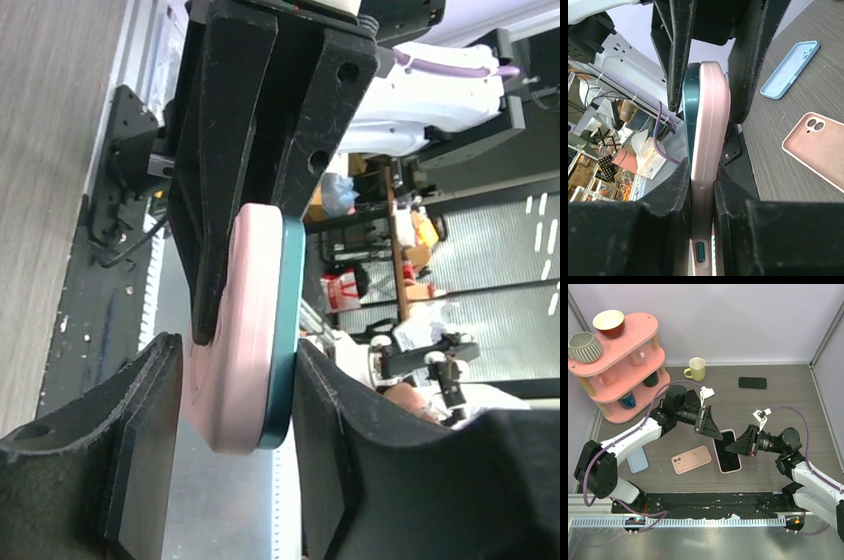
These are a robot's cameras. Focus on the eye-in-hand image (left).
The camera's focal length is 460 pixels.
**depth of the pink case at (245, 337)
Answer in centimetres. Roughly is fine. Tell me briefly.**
The camera sees the pink case at (245, 337) at a depth of 12 centimetres.

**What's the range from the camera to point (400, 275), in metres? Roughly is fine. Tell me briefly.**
The z-distance from the camera to point (400, 275) is 2.82 metres.

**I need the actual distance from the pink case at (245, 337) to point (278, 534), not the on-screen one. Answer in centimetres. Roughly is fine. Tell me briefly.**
The actual distance between the pink case at (245, 337) and point (278, 534) is close to 69 centimetres.

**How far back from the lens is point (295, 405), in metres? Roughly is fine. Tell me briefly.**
Point (295, 405) lies at roughly 0.12 metres from the camera.

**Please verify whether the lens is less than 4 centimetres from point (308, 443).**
no

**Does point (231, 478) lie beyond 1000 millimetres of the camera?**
no

